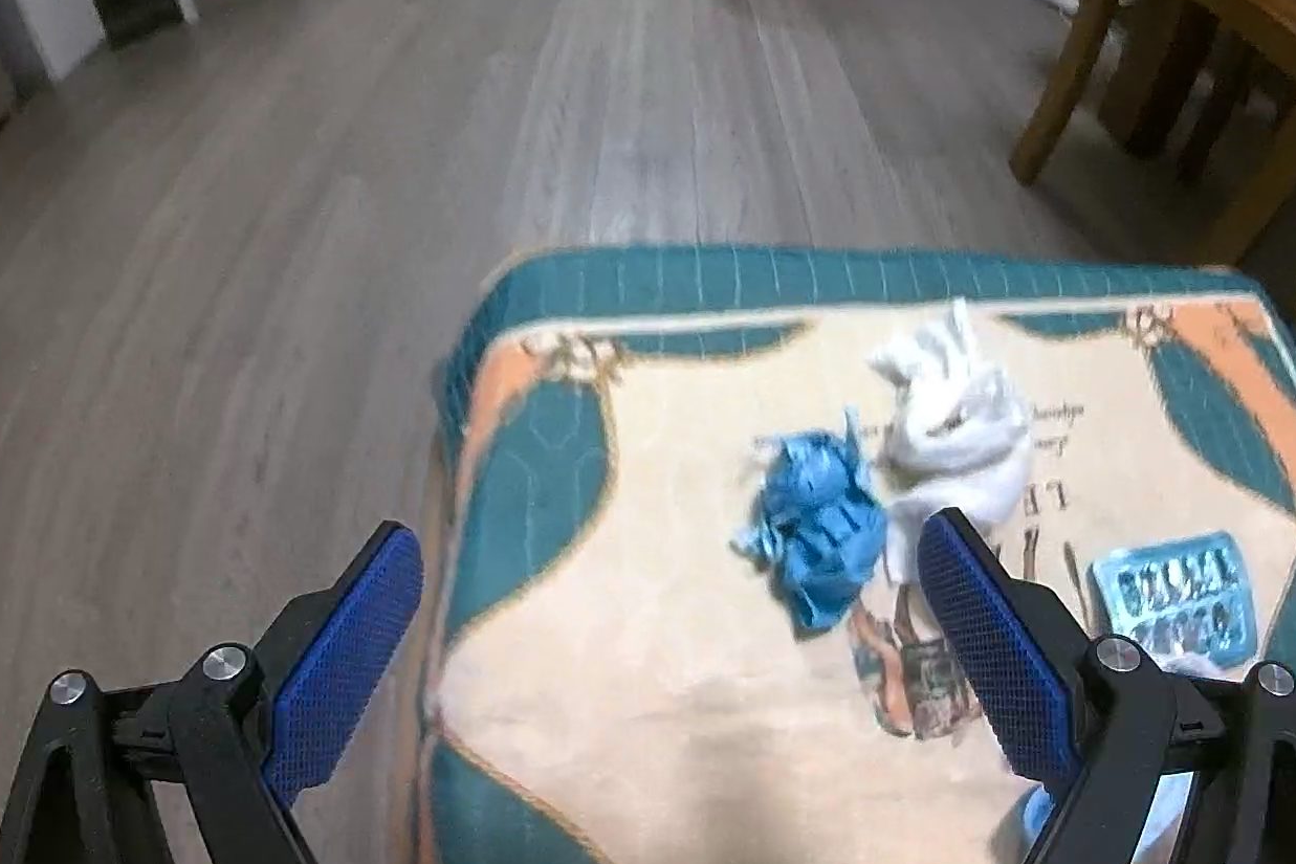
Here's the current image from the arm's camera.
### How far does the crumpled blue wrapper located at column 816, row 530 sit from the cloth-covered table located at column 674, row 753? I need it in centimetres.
9.6

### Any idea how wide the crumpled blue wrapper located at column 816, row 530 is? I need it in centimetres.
5.8

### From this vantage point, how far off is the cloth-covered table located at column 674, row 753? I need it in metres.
0.192

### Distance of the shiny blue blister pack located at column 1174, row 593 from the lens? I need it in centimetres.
20.7

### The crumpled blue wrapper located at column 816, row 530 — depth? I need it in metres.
0.222

